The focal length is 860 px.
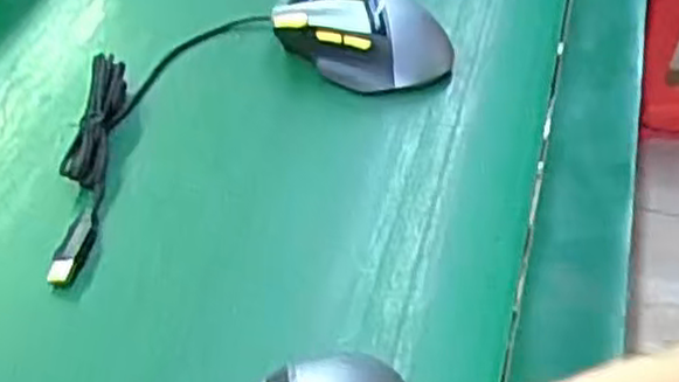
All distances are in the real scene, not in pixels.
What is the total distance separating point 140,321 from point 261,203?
0.296 ft

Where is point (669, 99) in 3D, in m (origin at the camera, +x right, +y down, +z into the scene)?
(0.518, -0.143, 1.352)

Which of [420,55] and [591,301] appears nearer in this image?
[591,301]

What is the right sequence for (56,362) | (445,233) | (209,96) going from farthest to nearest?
(209,96) → (445,233) → (56,362)

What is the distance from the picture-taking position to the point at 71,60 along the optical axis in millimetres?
550

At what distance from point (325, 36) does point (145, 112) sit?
120 millimetres

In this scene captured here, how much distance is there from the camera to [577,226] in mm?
453

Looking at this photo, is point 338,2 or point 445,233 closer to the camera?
point 445,233

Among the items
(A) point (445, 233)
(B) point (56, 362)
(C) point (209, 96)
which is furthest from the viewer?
(C) point (209, 96)

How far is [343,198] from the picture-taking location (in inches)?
18.52

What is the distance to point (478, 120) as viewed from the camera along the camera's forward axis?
1.727ft

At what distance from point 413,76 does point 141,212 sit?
18.7cm

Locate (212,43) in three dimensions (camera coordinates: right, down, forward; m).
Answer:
(-0.084, -0.098, 0.571)

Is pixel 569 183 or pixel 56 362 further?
pixel 569 183

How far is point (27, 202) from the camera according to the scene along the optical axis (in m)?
0.465

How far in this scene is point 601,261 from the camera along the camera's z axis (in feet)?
1.439

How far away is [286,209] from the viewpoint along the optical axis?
46.1 centimetres

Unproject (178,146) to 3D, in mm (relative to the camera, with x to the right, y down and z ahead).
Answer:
(-94, -26, 500)

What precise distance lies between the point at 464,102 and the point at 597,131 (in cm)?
8.3

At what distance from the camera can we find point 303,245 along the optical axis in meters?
0.448

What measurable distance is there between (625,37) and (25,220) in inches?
15.66

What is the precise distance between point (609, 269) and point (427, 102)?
156mm

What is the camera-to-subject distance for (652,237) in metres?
1.364
